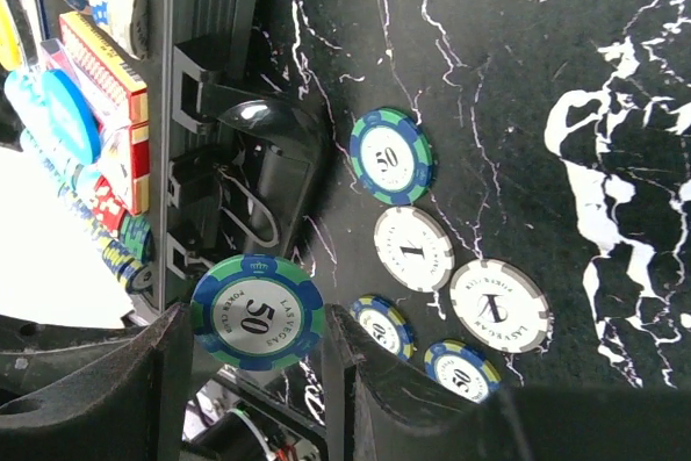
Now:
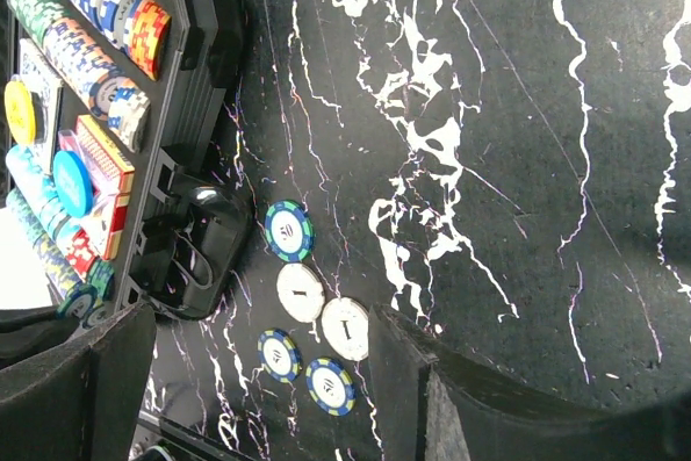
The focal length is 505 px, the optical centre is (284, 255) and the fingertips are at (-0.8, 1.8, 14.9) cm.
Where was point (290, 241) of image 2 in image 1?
[392, 174]
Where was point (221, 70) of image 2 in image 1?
out of view
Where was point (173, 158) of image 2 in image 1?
[197, 61]
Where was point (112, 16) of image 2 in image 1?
out of view
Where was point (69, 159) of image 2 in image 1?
[56, 83]
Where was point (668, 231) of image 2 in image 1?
out of view
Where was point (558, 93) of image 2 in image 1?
out of view
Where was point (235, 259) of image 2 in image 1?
[308, 201]
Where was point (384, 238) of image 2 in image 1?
[579, 163]
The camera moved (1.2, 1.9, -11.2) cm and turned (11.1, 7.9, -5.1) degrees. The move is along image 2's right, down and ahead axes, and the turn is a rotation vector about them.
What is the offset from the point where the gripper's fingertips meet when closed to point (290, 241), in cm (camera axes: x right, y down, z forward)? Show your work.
Match in image 1: (392, 174)
Lens distortion: small
Corrected for the turn = (392, 174) rotated by (-11.1, -7.9, 5.1) degrees = (322, 280)
Parallax in y = 280 − 241 = 39 px
Pixels from centre = 280 − 255 = 25 px
Depth = (focal length × move down − pixels from centre × move ahead) ÷ parallax = (505 × 1.9 − 25 × (-11.2)) ÷ 39 = (959.5 − (-280)) ÷ 39 = 1239.5 ÷ 39 = 31.8 cm
Right of the camera = (x − centre x) × depth ÷ focal length = (290 − 284) × 31.8 ÷ 505 = 0.4 cm
Down from the camera = (y − centre y) × depth ÷ focal length = (241 − 255) × 31.8 ÷ 505 = -0.9 cm
From the fingertips = (right, down, depth) − fingertips = (0.4, -0.9, 31.8) − (-0.8, 1.8, 14.9) = (1.2, -2.7, 16.9) cm
Between the fingers? no
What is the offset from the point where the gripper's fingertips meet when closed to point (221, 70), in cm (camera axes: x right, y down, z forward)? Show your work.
Match in image 1: out of view, so can't triangulate
Estimated depth ≈ 29.9 cm
Right of the camera = (x − centre x) × depth ÷ focal length = (221 − 284) × 29.9 ÷ 505 = -3.7 cm
Down from the camera = (y − centre y) × depth ÷ focal length = (70 − 255) × 29.9 ÷ 505 = -11.0 cm
From the fingertips = (right, down, depth) − fingertips = (-3.7, -11.0, 29.9) − (-0.8, 1.8, 14.9) = (-2.9, -12.8, 15.0) cm
Between the fingers? no
